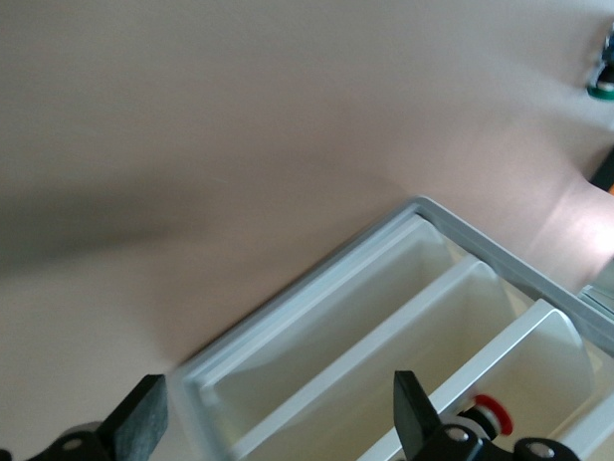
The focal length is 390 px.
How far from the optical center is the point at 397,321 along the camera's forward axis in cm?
31.4

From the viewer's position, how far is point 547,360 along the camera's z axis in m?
0.306

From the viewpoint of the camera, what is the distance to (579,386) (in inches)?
11.68

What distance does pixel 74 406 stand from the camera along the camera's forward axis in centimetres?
29.6

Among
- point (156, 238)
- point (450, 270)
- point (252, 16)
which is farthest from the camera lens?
point (450, 270)

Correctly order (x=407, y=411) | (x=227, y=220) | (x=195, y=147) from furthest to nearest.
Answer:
(x=227, y=220), (x=195, y=147), (x=407, y=411)

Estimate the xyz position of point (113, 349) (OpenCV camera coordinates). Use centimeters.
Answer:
(-14.4, 8.9, 28.4)

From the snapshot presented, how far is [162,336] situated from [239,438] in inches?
4.03

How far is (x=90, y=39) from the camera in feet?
0.554

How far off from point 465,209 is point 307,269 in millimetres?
220

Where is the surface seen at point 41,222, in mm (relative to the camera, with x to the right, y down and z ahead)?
(-141, -4, 203)

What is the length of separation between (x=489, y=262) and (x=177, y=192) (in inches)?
10.04

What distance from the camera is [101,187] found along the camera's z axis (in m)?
0.210

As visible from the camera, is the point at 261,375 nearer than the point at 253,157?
No

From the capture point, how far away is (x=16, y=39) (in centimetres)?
15.6

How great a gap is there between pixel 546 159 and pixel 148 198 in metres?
0.494

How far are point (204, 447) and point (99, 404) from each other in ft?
0.323

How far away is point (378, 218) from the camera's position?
1.210ft

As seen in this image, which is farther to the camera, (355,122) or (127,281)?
(355,122)

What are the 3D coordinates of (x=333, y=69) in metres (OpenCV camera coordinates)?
(0.017, -0.103, 0.246)

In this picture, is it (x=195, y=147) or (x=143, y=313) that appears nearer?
(x=195, y=147)

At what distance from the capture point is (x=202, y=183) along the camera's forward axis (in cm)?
24.3

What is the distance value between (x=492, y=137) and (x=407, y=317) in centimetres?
21.4
